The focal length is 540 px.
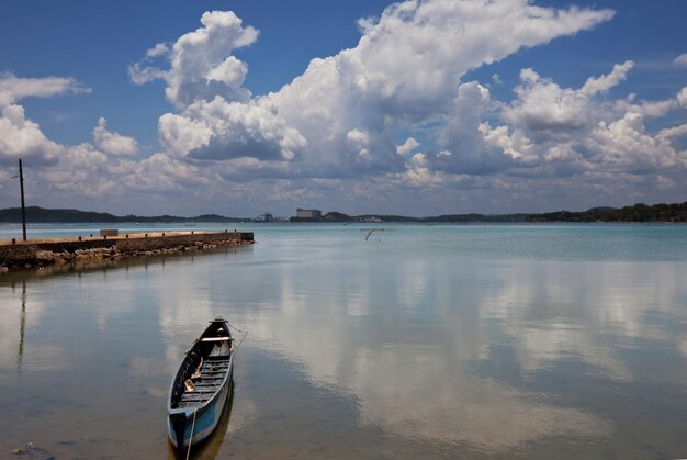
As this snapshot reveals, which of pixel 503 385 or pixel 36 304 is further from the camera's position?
pixel 36 304

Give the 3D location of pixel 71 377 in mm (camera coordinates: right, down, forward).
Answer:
(-7796, 4221, 15438)

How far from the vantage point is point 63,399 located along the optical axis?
13500 millimetres

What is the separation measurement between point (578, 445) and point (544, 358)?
256 inches

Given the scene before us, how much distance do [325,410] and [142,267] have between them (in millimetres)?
41902

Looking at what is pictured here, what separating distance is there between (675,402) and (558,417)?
347 cm

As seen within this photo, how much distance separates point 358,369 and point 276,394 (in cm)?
313

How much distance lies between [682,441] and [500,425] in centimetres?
355

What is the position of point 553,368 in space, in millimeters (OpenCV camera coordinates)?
(6277, 4130, 16062)

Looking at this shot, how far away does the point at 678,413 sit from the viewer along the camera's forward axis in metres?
12.5

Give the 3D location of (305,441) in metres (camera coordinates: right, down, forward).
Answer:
(-0.77, 4.31, 10.95)

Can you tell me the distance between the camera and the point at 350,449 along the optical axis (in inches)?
419

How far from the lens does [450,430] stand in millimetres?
11516

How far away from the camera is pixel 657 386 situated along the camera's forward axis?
14445mm

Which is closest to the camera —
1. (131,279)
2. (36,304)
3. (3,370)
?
(3,370)

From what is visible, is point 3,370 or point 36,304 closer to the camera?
point 3,370

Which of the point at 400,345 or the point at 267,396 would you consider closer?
the point at 267,396

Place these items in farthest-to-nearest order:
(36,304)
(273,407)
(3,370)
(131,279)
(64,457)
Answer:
(131,279) → (36,304) → (3,370) → (273,407) → (64,457)

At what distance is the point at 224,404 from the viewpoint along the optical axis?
40.3 feet

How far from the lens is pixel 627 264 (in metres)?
51.9

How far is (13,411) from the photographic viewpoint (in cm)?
1264

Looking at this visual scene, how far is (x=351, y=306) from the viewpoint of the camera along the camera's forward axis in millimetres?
27594

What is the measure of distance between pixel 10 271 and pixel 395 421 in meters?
43.5
